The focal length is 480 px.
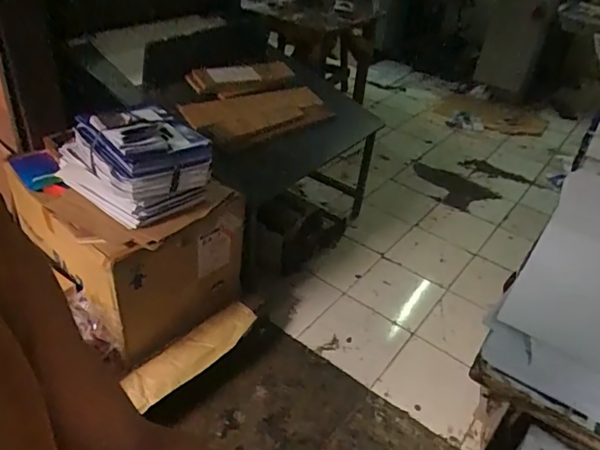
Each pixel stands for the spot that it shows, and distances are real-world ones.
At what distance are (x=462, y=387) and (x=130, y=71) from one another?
5.159 ft

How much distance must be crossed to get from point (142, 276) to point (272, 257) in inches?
28.58

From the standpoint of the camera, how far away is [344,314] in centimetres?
183.9

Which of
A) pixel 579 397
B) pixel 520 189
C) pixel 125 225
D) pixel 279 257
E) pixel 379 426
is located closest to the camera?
pixel 579 397

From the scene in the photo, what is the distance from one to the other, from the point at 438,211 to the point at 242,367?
1310mm

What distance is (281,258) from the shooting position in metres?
1.91

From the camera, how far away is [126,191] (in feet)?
3.63

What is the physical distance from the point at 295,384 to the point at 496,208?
1.61 metres

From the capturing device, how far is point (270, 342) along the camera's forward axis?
169.0 centimetres

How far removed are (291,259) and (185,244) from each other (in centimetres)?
69.1

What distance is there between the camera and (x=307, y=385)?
154.5cm

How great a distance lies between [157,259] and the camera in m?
1.23

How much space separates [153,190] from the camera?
1.15 m

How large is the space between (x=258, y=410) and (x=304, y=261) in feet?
2.13

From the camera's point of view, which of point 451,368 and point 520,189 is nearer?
point 451,368

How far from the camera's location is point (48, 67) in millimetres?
1517

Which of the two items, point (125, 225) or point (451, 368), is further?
point (451, 368)

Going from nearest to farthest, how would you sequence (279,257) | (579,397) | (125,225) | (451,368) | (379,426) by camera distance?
(579,397) → (125,225) → (379,426) → (451,368) → (279,257)

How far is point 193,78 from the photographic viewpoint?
1.73 m

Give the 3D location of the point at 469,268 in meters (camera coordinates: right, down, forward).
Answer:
(0.775, 0.199, 2.179)

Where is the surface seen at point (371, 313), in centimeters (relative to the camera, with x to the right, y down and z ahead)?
(27.7, 34.7, 186.4)

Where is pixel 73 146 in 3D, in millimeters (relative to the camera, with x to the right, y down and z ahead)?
(-595, -205, 1253)

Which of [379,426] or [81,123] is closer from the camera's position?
[81,123]
